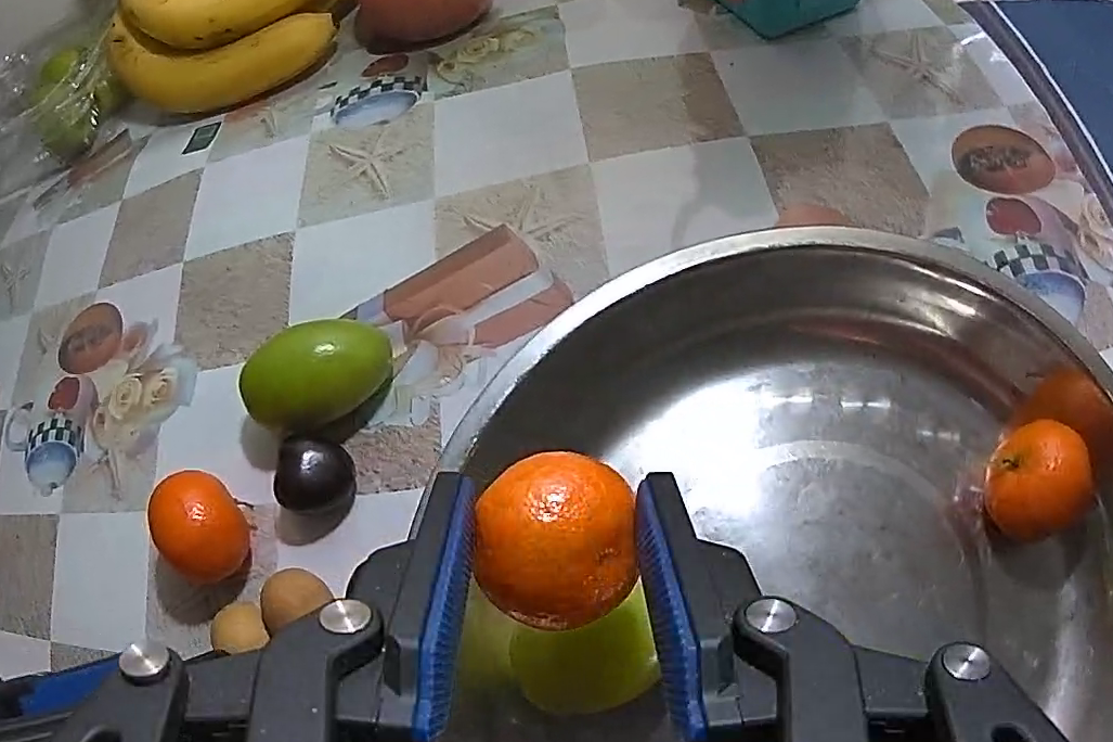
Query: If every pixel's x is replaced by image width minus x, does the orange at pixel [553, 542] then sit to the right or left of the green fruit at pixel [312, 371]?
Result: left
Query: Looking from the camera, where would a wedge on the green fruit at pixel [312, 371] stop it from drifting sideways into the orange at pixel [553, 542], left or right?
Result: right
